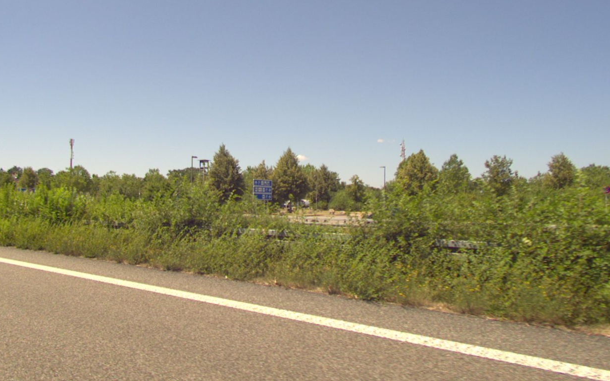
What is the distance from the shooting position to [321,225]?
374 inches

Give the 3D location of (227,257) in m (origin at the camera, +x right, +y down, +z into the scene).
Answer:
(-1.51, 1.27, 9.52)

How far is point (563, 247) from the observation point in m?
6.86

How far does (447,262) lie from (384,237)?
101 cm

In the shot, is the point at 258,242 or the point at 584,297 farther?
the point at 258,242

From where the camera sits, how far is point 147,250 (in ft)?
33.5

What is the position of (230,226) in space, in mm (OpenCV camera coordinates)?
(-1581, 731, 10333)

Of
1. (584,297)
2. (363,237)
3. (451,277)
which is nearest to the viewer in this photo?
(584,297)

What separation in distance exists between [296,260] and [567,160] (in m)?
63.6

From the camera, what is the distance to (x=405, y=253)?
7.92 meters

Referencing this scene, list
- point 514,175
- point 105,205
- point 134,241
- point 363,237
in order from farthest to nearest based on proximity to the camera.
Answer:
point 514,175 → point 105,205 → point 134,241 → point 363,237

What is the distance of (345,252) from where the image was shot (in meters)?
8.47

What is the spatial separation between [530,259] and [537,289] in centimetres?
103

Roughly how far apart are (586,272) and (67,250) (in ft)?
33.8

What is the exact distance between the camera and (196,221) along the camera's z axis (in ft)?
35.8

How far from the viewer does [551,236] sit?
7.14 m

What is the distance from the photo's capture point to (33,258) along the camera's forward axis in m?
11.1

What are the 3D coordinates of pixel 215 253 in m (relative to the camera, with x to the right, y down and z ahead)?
(-1.69, 1.15, 9.17)

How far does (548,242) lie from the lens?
7.09 meters

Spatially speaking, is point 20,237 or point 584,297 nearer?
point 584,297

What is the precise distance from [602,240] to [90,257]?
9.55 metres

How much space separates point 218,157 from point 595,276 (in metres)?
59.7

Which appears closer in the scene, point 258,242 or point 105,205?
point 258,242
